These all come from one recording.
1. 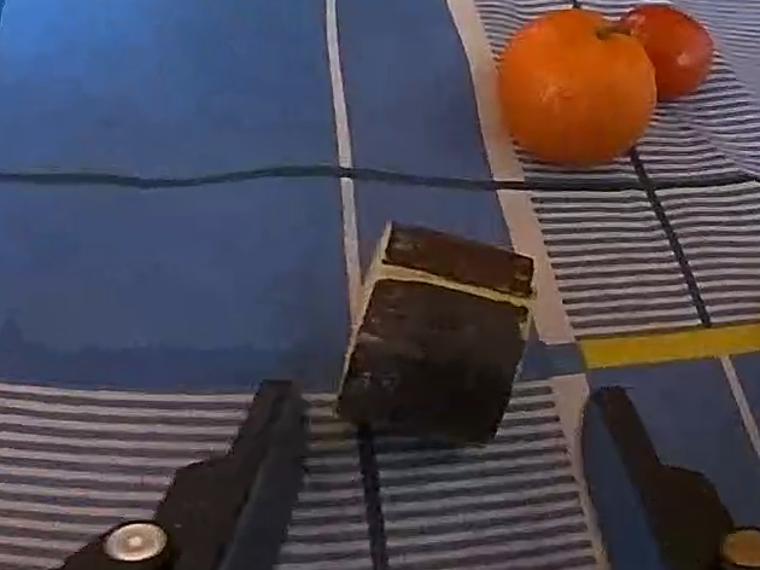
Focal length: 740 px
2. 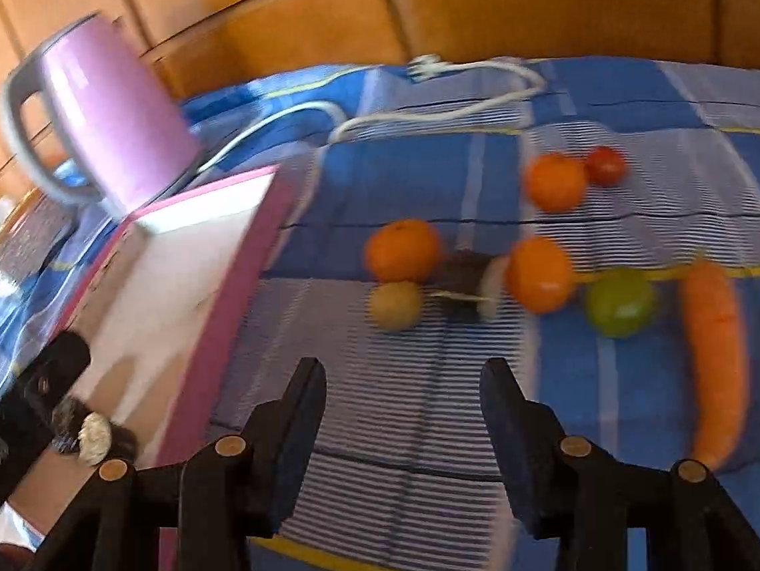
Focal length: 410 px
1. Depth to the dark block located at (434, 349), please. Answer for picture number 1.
The depth is 4.3 inches.
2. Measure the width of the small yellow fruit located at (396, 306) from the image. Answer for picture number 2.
It's about 1.1 inches across.
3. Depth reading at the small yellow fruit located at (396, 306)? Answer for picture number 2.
That's 7.9 inches.
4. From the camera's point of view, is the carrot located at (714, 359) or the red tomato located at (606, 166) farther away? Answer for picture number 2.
the red tomato
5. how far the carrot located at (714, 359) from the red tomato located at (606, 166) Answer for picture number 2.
Roughly 5.8 inches.
